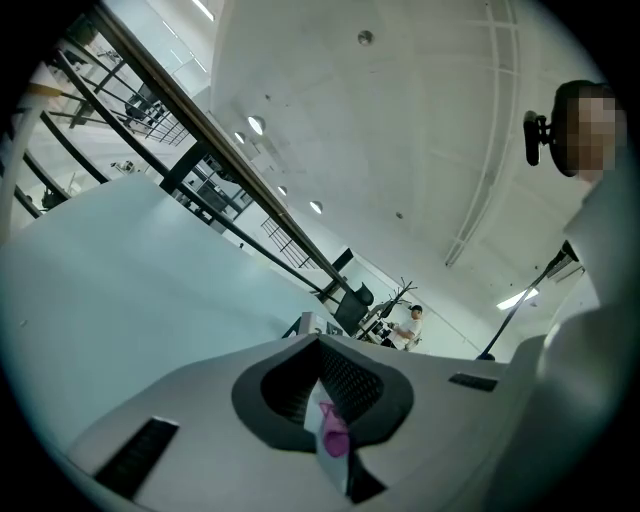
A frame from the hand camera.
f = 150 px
depth reading for the point at [374, 285] - 4.94 m.
viewer distance to the point at [340, 168] - 3.77 m.
lens-to-point at [342, 153] distance - 3.33 m.
the point at [340, 168] / the point at [374, 285] distance - 3.84 m.
lens-to-point at [361, 215] distance - 4.60 m.
the point at [456, 268] camera range - 3.51 m.
the point at [354, 205] camera range - 4.53 m.
the point at [382, 211] depth from viewpoint - 3.94 m.
